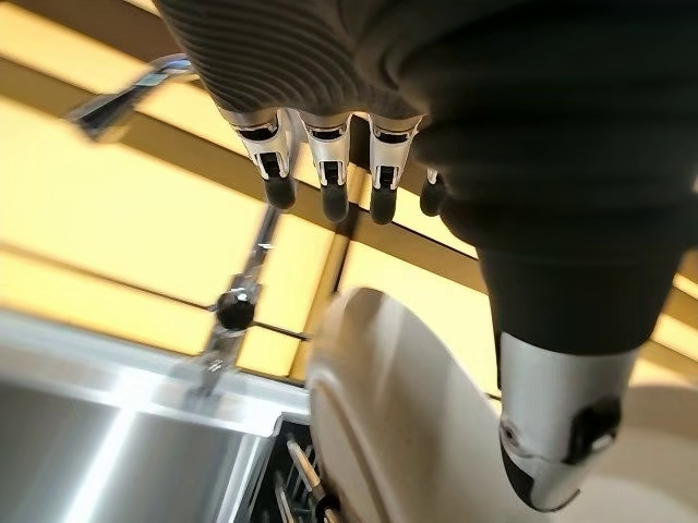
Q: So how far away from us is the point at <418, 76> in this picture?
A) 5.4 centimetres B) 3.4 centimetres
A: A) 5.4 centimetres
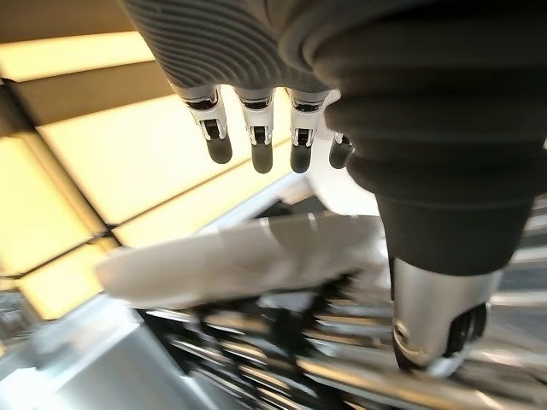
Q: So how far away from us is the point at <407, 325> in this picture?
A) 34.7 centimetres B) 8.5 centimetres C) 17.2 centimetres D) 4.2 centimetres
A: B) 8.5 centimetres
